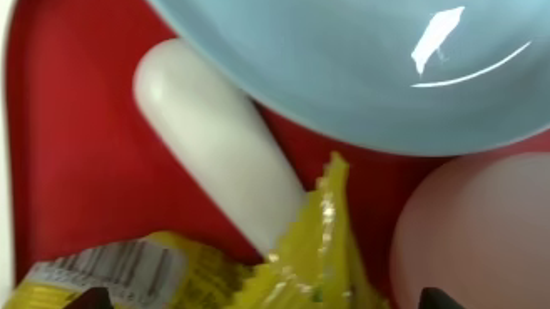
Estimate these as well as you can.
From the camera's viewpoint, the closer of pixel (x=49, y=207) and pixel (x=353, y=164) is pixel (x=49, y=207).
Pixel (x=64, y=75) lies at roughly 119 millimeters from the camera.
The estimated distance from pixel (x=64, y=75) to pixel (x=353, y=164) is 77 millimeters.
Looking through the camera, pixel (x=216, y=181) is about 130 millimeters away.
